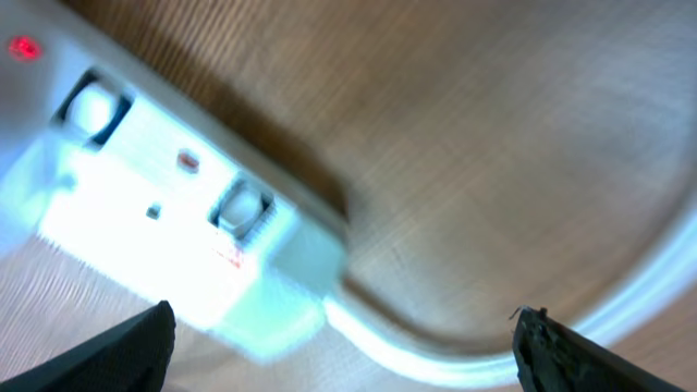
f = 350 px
Which one is closer to the lens, the surface at (272, 367) or the surface at (345, 43), in this image?
The surface at (345, 43)
Relative to the camera, is the surface at (76, 216) nearer than the surface at (253, 331)?
Yes
How far from the camera would you say the surface at (658, 278) is?
14.4 cm
Give me the depth of the surface at (180, 136).
11.2 cm
dist the surface at (658, 278) to the surface at (76, 216)?
22.3 cm
How far from the camera would you say the surface at (195, 363) is?
18.9 cm
